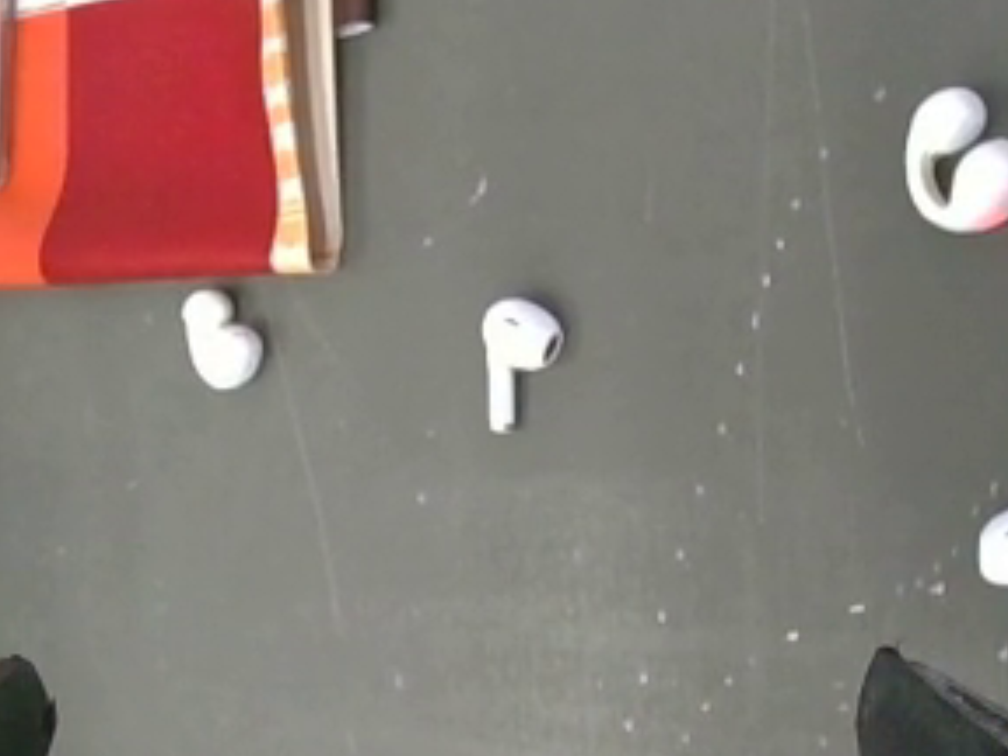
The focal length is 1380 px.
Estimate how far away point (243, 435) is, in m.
0.379
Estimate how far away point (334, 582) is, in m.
0.365
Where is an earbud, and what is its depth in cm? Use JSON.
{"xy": [995, 173], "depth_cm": 25.6}
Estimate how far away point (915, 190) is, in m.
0.271
